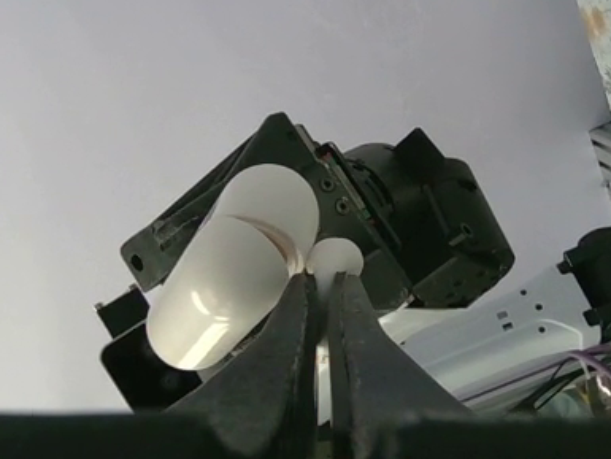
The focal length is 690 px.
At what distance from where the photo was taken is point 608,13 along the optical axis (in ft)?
2.110

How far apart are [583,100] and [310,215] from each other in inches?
29.23

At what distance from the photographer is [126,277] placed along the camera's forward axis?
912 millimetres

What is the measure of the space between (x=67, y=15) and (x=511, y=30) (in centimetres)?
53.1

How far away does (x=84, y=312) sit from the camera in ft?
3.053

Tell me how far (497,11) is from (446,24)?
0.062 meters

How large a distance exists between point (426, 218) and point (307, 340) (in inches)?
10.62

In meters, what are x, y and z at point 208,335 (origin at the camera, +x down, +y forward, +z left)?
(0.027, 0.179, 0.025)

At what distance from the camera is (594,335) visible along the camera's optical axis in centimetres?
54.3

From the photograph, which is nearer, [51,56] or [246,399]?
[246,399]

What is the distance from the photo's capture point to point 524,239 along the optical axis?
2.926 feet

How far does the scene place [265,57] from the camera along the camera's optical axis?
2.698ft

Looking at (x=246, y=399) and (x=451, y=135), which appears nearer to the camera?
(x=246, y=399)

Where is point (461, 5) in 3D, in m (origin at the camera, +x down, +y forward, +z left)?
(-0.267, 0.800, -0.186)

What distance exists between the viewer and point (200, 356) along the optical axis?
18.7cm

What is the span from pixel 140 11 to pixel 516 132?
1.580 feet

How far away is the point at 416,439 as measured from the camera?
3.3 cm

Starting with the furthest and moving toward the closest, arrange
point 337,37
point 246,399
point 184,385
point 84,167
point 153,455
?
point 84,167, point 337,37, point 184,385, point 246,399, point 153,455

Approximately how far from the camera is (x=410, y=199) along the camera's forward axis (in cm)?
34.6

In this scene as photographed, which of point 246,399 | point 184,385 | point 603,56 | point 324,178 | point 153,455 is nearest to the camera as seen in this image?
point 153,455

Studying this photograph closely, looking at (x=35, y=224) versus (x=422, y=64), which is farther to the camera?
(x=35, y=224)

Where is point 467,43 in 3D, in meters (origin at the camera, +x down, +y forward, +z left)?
(-0.225, 0.814, -0.196)

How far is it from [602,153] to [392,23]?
0.305 metres
